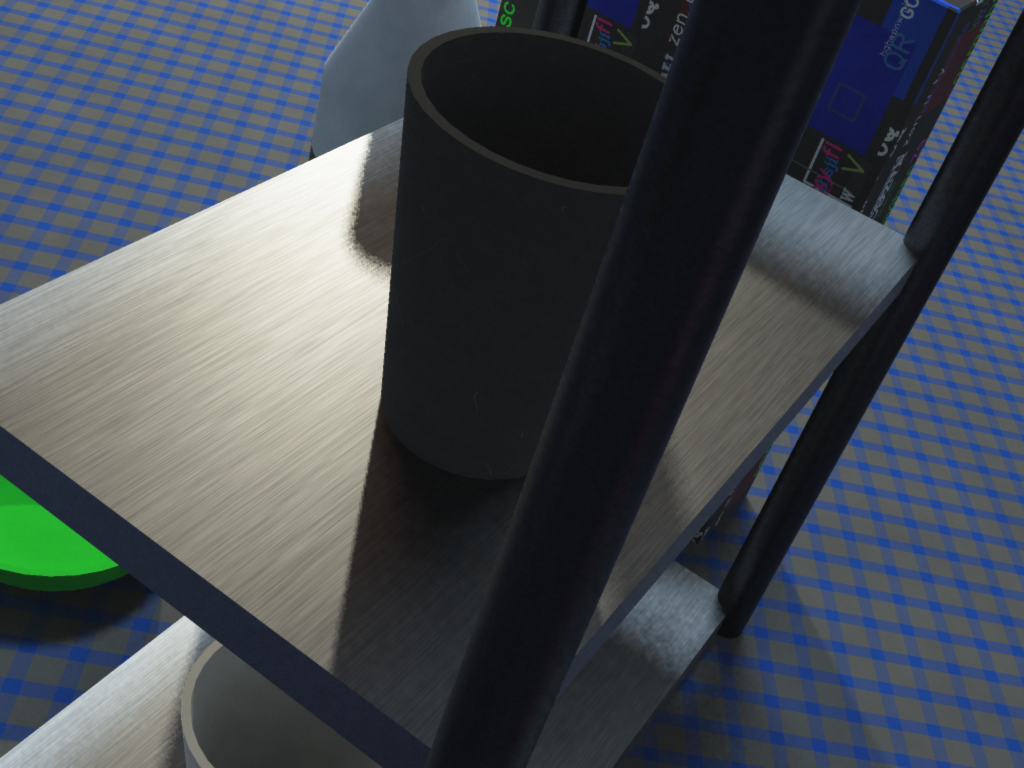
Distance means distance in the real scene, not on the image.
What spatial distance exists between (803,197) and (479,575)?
25.0cm

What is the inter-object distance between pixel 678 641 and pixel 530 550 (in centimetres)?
39.0

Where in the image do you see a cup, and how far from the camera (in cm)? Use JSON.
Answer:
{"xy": [501, 233], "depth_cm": 27.2}

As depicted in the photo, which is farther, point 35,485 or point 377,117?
point 377,117

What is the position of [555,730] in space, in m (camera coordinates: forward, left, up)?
(0.527, -0.018, -0.142)

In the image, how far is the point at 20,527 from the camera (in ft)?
1.821

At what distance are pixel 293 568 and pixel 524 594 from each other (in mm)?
93

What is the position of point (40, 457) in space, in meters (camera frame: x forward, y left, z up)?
(0.298, 0.109, -0.017)

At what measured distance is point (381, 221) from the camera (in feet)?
1.333

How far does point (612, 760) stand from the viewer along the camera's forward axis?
0.523 meters

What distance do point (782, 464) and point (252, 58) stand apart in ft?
1.602

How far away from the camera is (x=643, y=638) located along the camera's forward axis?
577mm

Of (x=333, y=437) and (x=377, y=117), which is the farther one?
(x=377, y=117)

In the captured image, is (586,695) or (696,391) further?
(586,695)

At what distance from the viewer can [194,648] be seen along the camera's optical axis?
20.27 inches

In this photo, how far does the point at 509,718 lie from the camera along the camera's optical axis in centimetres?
23.2

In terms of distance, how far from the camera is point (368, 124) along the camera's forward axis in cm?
53.2

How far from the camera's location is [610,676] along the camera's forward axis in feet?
1.824
